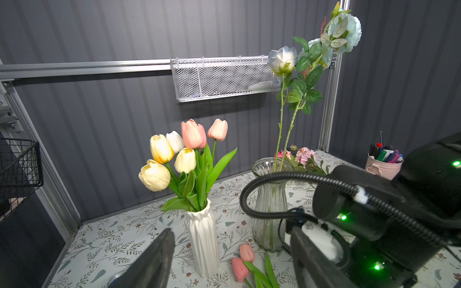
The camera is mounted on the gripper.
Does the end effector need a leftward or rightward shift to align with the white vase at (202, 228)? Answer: left
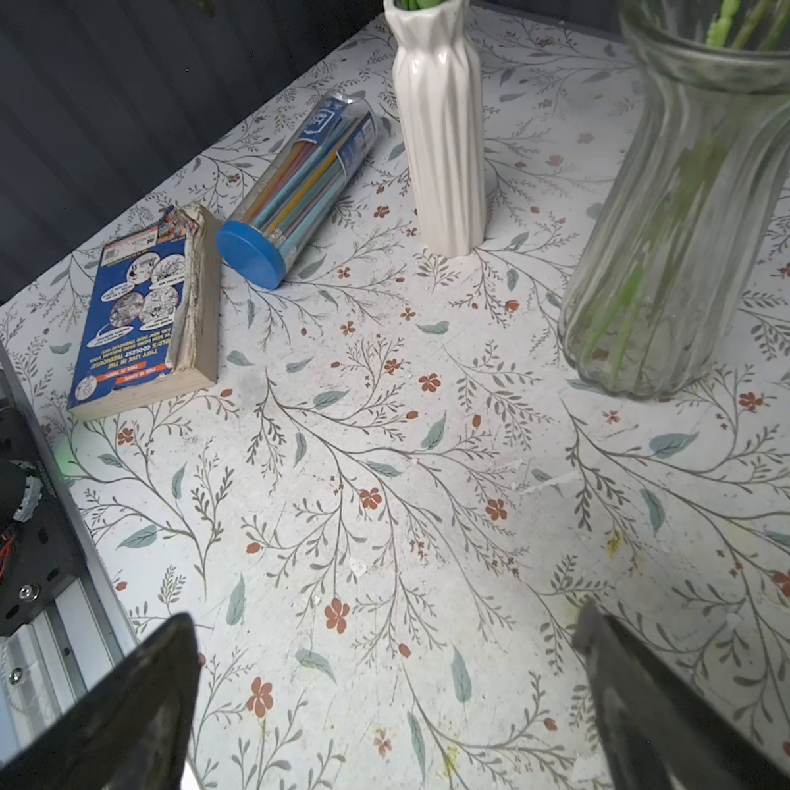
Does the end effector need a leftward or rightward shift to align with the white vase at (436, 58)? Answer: right
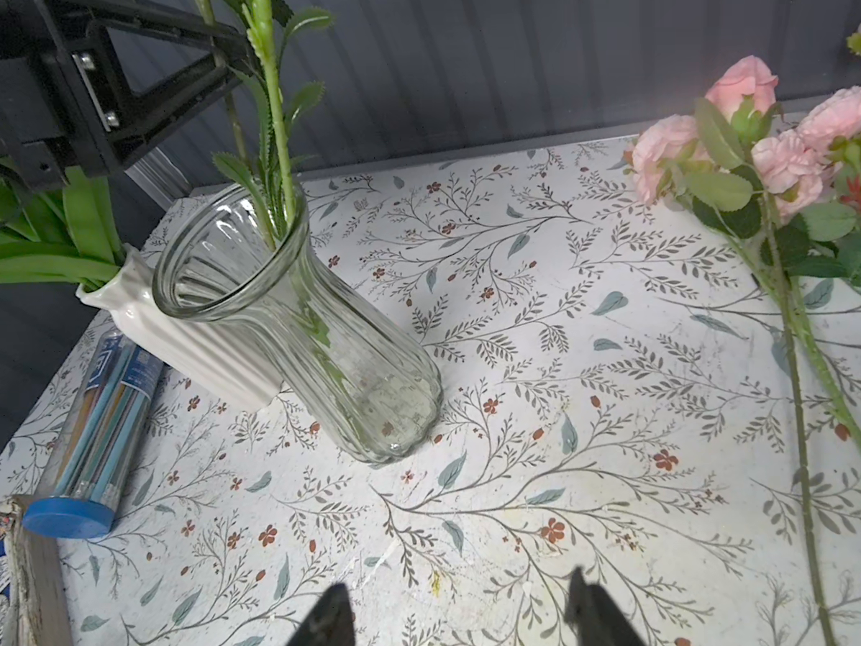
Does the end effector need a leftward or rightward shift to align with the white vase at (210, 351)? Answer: left
